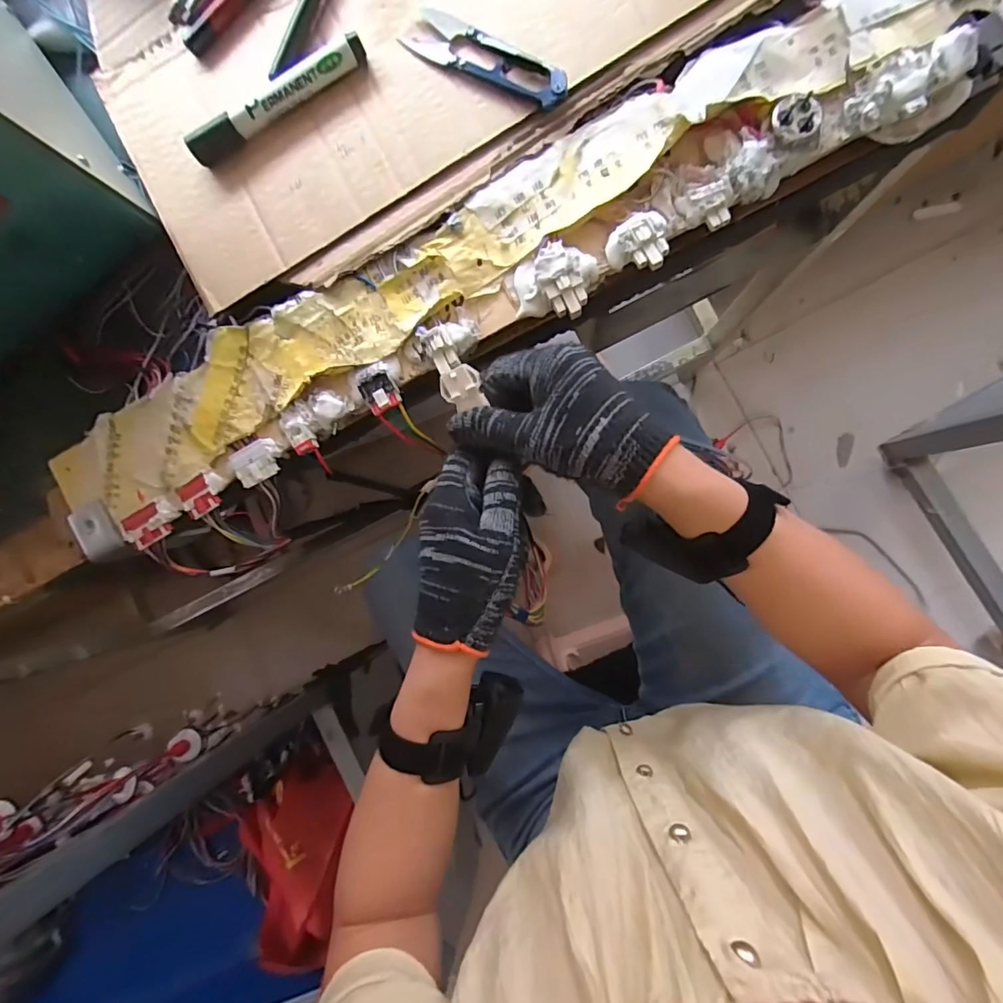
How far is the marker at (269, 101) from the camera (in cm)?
33.5
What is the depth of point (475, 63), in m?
0.317
